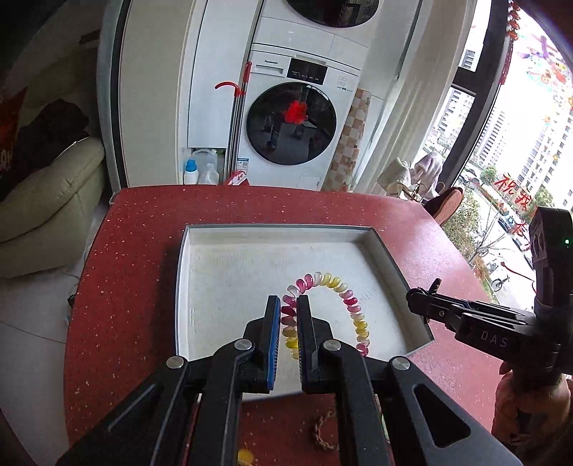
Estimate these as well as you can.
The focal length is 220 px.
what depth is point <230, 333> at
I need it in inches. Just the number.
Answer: 8.6
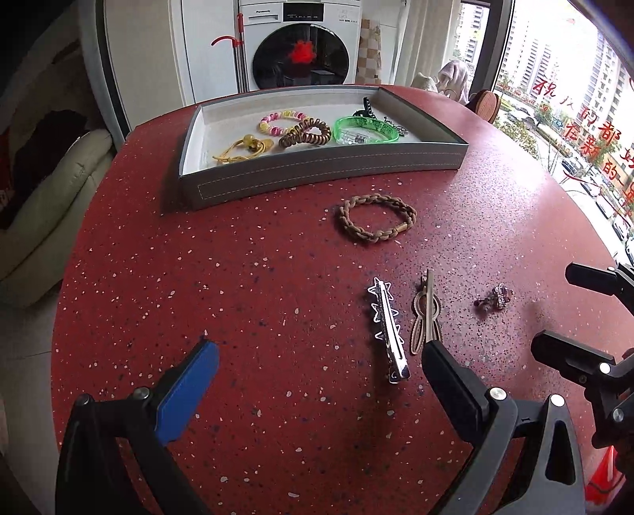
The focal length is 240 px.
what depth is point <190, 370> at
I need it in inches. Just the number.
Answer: 3.1
